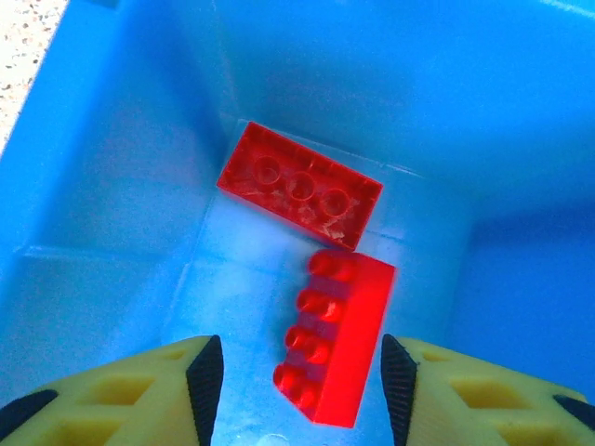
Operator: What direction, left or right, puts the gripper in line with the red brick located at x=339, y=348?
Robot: Right
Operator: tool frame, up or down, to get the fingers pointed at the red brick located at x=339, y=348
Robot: Down
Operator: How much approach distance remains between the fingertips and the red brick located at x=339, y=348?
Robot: 3.3 centimetres
